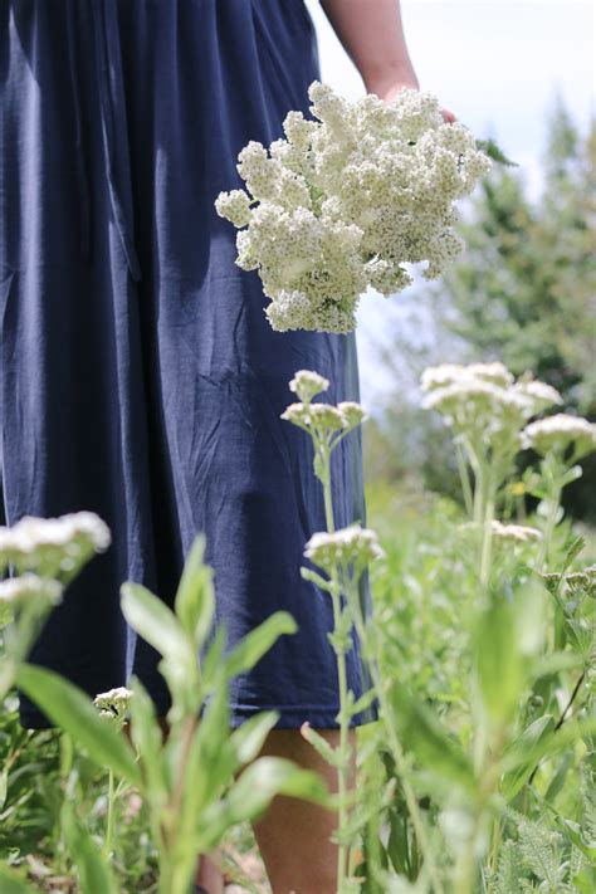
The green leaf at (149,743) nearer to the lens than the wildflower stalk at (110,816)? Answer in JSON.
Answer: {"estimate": true}
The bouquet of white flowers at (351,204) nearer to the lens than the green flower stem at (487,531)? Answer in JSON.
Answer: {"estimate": false}
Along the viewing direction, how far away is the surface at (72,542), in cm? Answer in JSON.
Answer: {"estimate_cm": 106.6}
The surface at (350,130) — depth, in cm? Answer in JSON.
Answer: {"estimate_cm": 147.3}
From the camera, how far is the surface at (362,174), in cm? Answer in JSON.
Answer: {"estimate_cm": 143.4}
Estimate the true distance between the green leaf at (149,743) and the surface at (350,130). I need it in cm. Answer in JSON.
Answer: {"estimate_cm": 63.5}
